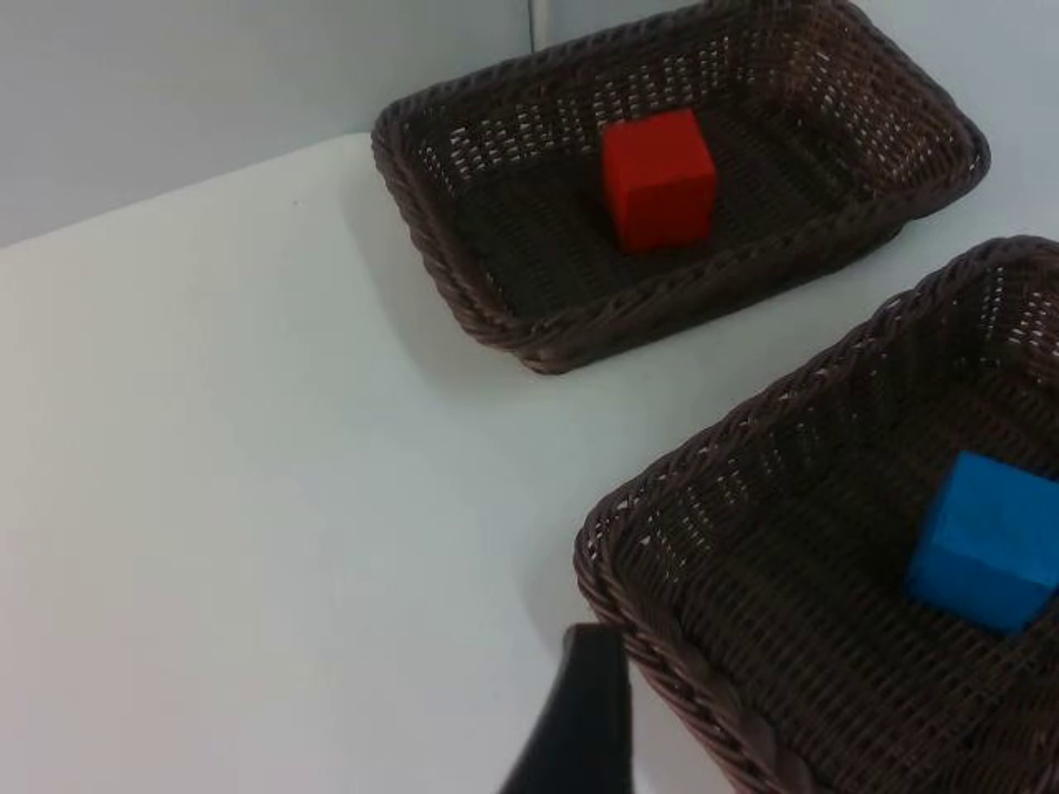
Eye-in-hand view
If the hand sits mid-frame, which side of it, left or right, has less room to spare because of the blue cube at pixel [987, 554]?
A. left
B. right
B. right
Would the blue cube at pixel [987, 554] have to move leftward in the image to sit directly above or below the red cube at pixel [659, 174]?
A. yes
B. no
A. yes
